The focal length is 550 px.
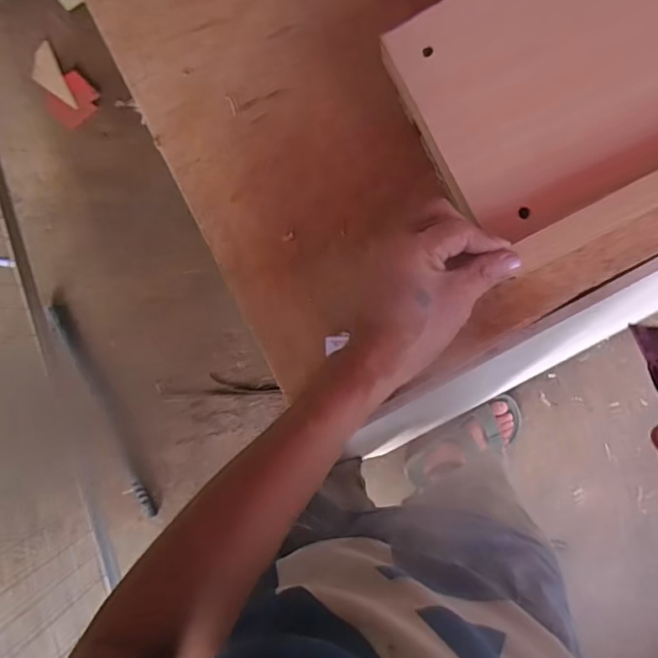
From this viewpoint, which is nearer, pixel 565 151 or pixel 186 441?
pixel 565 151

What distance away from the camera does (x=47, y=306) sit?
1302 mm

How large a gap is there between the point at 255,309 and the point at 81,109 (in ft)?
3.628

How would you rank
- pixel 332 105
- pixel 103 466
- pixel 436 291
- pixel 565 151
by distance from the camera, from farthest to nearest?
pixel 103 466, pixel 332 105, pixel 565 151, pixel 436 291

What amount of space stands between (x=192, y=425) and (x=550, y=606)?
941mm

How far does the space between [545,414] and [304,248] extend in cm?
99.3

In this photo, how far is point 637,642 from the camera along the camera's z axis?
121.6 cm

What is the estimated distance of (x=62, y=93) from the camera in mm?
1282

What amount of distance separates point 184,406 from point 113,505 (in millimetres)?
268

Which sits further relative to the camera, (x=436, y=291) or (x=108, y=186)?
(x=108, y=186)

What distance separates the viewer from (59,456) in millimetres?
1203

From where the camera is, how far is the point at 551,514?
4.169 ft

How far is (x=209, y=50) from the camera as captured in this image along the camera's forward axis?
46.0 cm

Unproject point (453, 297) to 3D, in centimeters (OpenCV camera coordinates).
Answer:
(7.7, -1.9, 33.8)

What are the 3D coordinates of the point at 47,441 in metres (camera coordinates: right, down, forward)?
(-0.610, 0.243, 1.192)

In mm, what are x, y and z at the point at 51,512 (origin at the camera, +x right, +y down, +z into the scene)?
(-564, 373, 1120)

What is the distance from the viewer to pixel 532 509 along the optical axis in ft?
4.150

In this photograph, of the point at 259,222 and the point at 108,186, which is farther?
the point at 108,186

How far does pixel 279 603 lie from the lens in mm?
401

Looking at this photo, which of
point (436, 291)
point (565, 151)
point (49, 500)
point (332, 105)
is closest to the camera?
point (436, 291)

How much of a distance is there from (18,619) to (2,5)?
4.137ft

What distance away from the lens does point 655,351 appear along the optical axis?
0.348 meters

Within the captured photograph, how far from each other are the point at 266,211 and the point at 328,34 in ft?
0.499
